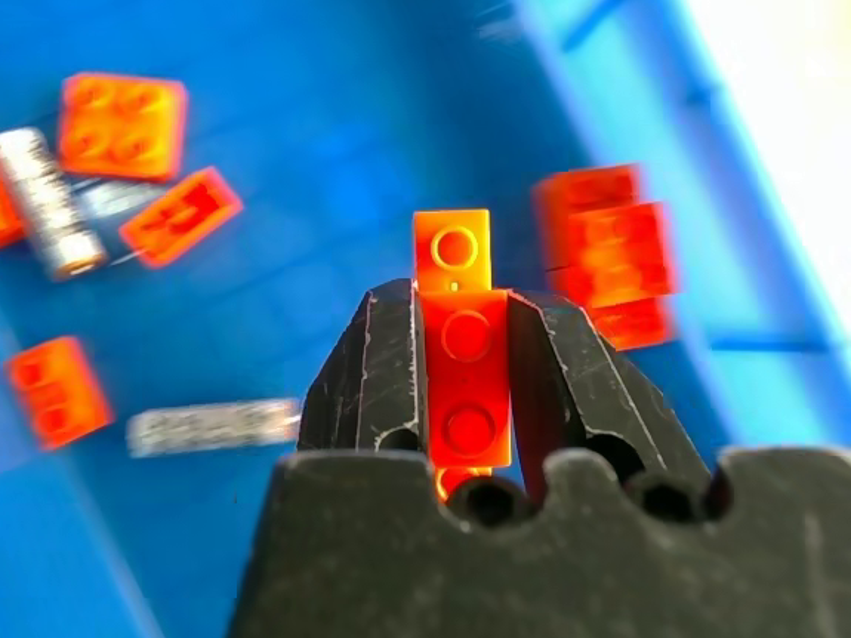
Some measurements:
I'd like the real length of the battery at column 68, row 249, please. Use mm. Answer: It's 48mm long.
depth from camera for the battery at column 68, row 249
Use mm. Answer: About 172mm.
